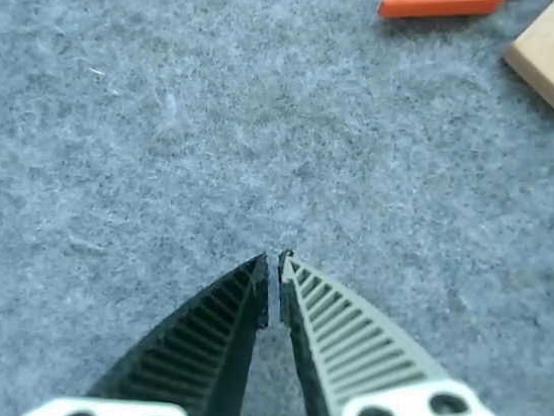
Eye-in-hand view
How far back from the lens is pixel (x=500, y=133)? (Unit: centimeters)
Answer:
approx. 13.2 cm
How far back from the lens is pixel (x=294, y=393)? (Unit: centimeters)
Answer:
approx. 13.3 cm
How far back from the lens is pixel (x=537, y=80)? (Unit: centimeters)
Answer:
approx. 12.8 cm
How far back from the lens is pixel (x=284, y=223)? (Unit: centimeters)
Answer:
approx. 13.5 cm
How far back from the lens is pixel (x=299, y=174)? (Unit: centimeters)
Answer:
approx. 13.6 cm
